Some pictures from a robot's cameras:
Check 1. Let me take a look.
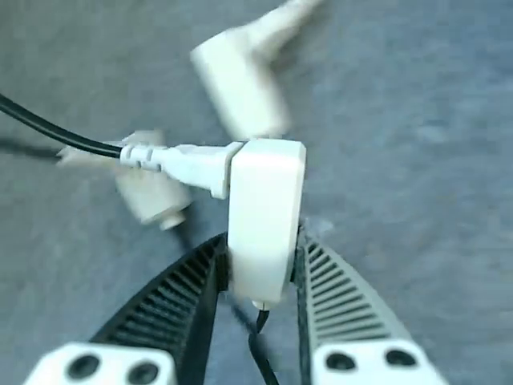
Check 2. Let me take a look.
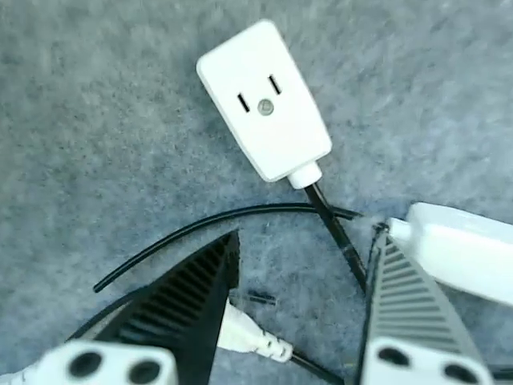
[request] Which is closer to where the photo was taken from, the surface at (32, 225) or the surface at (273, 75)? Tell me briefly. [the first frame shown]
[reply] Looks like the surface at (273, 75).
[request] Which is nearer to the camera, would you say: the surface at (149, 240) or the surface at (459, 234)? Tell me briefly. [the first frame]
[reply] Looks like the surface at (459, 234).
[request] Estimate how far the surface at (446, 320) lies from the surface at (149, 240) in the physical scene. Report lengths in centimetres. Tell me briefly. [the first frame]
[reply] approx 17.3 cm
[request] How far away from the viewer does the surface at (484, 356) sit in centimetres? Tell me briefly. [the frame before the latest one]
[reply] Approximately 15.6 cm.
